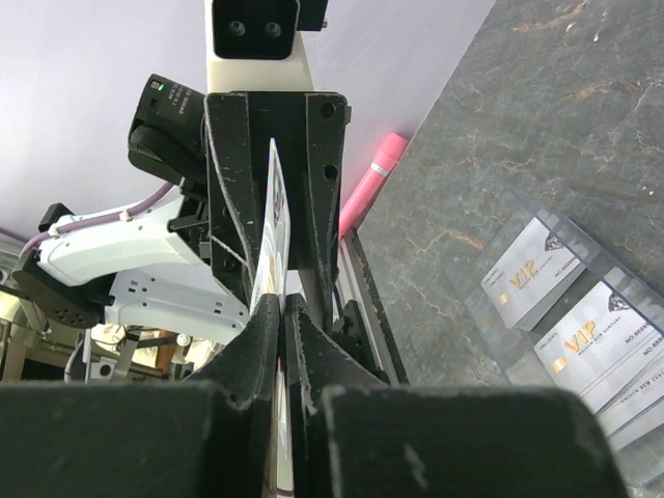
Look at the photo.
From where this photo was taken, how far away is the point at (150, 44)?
65.1cm
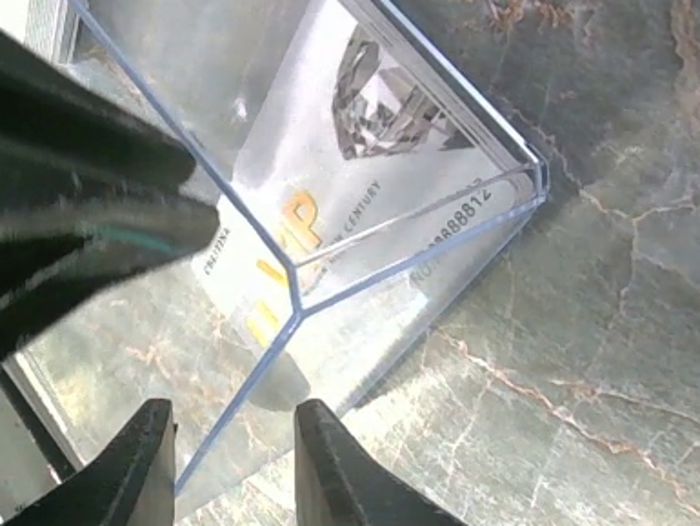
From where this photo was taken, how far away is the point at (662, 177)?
13.0cm
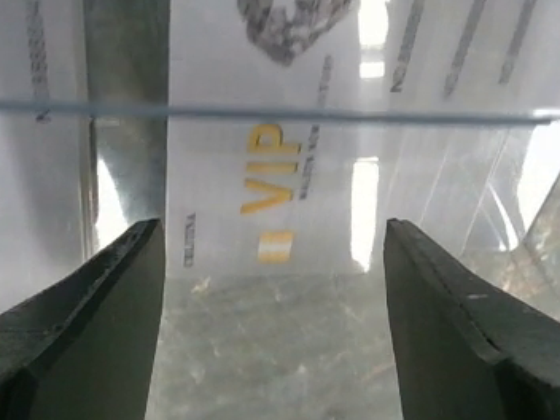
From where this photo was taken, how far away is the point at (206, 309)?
20.8cm
